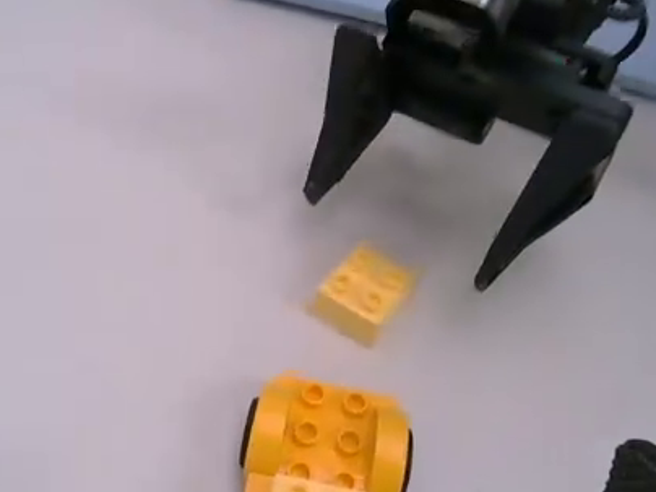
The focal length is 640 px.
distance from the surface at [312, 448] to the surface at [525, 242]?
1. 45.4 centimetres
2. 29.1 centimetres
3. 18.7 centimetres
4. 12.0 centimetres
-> 4
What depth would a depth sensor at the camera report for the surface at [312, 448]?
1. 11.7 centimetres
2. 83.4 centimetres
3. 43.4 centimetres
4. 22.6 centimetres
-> 4
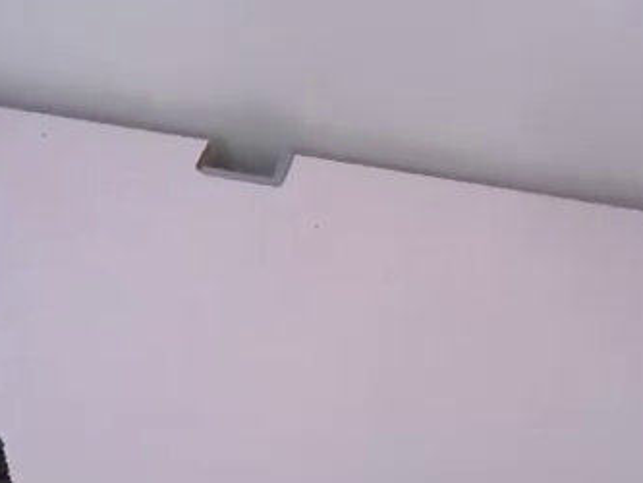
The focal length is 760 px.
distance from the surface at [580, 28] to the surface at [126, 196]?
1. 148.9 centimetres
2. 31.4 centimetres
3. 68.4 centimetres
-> 2
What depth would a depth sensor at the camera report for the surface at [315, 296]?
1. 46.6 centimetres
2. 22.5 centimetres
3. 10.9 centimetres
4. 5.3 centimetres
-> 1
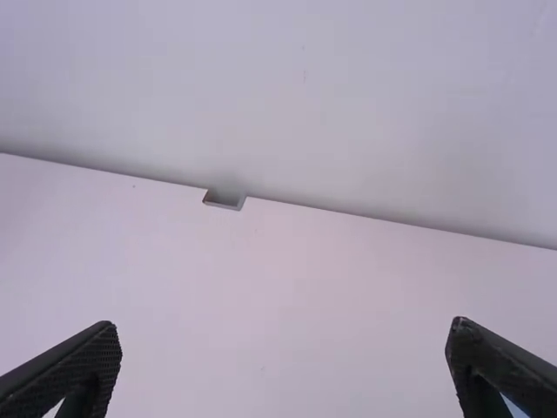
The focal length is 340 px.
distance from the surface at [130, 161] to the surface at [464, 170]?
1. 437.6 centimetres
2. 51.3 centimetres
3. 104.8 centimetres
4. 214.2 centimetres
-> 2
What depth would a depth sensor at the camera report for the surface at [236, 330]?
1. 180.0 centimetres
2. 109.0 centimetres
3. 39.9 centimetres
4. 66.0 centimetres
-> 3
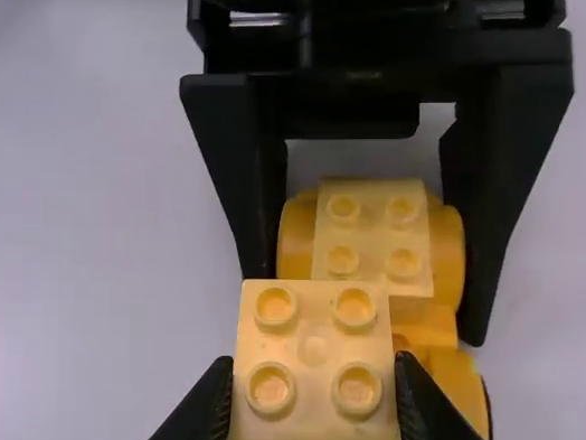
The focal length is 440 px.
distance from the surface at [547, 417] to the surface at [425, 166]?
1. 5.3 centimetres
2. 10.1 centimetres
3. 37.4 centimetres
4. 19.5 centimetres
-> 2
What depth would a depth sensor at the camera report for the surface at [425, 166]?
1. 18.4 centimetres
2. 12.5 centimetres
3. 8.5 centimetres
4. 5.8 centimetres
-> 1
